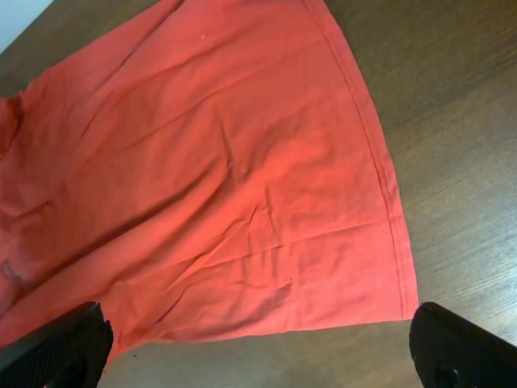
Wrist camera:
The sideways correction needed to align the end effector with the red fabric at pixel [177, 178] is 0.109 meters left.
The approach depth from the fingertips to the red fabric is about 0.352 meters.
